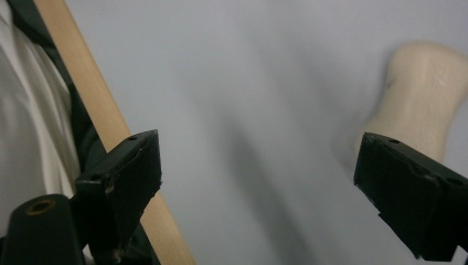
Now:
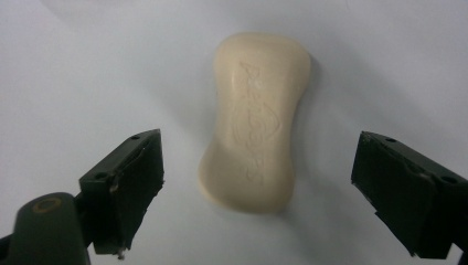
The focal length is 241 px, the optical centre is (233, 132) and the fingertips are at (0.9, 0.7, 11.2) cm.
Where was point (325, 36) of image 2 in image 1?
out of view
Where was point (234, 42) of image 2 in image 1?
[424, 45]
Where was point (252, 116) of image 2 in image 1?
[431, 103]
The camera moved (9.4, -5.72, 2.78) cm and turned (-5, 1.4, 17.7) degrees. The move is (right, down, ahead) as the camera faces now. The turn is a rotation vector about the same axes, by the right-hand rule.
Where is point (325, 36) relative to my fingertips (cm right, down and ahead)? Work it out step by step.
Match in image 1: out of view, so can't triangulate
Estimated depth ≈ 14.4 cm
Right of the camera = (x − centre x) × depth ÷ focal length = (325 − 233) × 14.4 ÷ 241 = 5.5 cm
Down from the camera = (y − centre y) × depth ÷ focal length = (36 − 132) × 14.4 ÷ 241 = -5.7 cm
From the fingertips = (right, down, depth) − fingertips = (5.5, -5.7, 14.4) − (0.9, 0.7, 11.2) = (4.6, -6.4, 3.2) cm
Between the fingers? no
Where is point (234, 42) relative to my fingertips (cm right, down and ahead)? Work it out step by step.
Match in image 1: (424, 45)
Lens distortion: small
Corrected for the turn = (424, 45) rotated by (5, -1.4, -17.7) degrees = (384, -33)
Disparity in x = 384 − 234 = 150 px
Pixels from centre = 384 − 233 = 151 px
Depth = (focal length × move right − pixels from centre × move ahead) ÷ disparity = (241 × 9.4 − 151 × 2.78) ÷ 150 = (2265.4 − 419.78) ÷ 150 = 1845.62 ÷ 150 = 12.3 cm
Right of the camera = (x − centre x) × depth ÷ focal length = (234 − 233) × 12.3 ÷ 241 = 0.1 cm
Down from the camera = (y − centre y) × depth ÷ focal length = (42 − 132) × 12.3 ÷ 241 = -4.6 cm
From the fingertips = (right, down, depth) − fingertips = (0.1, -4.6, 12.3) − (0.9, 0.7, 11.2) = (-0.8, -5.3, 1.1) cm
Between the fingers? no
